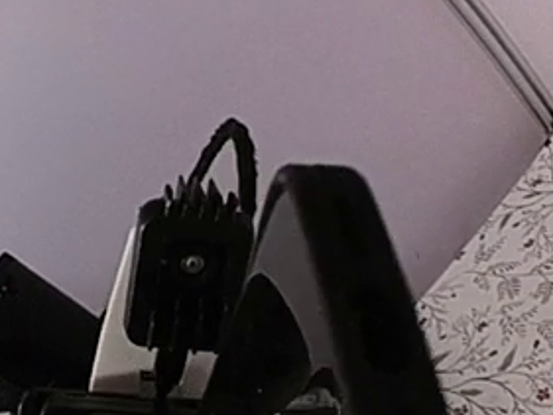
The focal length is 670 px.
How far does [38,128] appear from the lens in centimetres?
70.9

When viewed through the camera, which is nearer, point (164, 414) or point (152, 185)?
point (164, 414)

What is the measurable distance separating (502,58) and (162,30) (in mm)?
446

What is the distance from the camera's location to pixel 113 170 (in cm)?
74.0

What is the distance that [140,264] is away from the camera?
0.204 m

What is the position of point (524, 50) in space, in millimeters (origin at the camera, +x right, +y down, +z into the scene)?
(329, -208, 834)

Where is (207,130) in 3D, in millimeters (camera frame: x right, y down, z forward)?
(-78, -88, 769)

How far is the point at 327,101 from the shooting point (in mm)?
808

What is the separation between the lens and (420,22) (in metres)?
0.835

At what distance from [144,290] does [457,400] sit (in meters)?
0.498

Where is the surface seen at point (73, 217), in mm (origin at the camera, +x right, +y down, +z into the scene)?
(-228, 10, 733)

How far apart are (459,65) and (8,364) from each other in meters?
0.735

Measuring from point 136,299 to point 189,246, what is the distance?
0.025 metres

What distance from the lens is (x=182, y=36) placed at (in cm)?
74.6

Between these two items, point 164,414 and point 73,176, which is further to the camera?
point 73,176

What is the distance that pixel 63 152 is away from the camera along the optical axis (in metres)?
0.721

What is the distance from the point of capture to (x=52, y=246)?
0.730 m

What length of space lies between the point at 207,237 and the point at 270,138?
594mm

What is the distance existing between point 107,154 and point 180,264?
21.96 inches

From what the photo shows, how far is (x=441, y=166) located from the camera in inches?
34.19
